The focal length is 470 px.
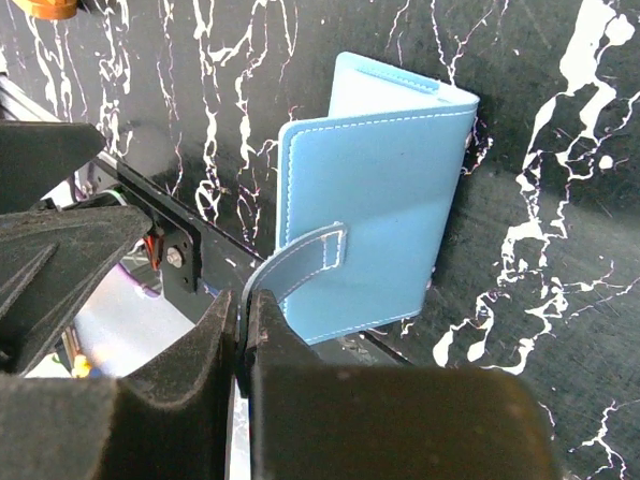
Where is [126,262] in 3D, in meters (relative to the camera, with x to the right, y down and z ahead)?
(-0.215, 0.025, 0.495)

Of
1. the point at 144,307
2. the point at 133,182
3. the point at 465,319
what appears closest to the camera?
the point at 465,319

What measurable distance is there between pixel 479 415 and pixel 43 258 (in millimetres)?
165

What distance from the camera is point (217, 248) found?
371 millimetres

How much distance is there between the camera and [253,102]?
0.908 ft

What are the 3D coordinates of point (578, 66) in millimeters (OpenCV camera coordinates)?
(89, -60, 171)

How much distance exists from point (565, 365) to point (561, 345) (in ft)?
0.034

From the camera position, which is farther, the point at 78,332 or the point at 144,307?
the point at 78,332

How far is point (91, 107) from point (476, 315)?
14.69 inches

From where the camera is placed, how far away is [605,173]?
179mm

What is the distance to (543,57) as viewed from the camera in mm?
176

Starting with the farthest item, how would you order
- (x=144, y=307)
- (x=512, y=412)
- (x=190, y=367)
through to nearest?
(x=144, y=307) > (x=190, y=367) > (x=512, y=412)

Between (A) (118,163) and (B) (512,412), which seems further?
(A) (118,163)

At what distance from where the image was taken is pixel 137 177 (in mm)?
406

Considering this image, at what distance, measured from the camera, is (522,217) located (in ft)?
0.670

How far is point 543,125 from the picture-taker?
0.607 feet

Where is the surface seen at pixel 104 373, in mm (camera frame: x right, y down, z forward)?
(-362, 224, 743)

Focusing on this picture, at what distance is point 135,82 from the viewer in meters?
0.348

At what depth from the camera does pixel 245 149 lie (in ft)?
0.978

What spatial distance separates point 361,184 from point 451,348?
0.119 m

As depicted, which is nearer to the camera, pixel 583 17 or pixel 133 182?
pixel 583 17

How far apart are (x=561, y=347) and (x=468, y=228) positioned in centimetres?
6.5

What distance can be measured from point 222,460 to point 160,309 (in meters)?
0.447
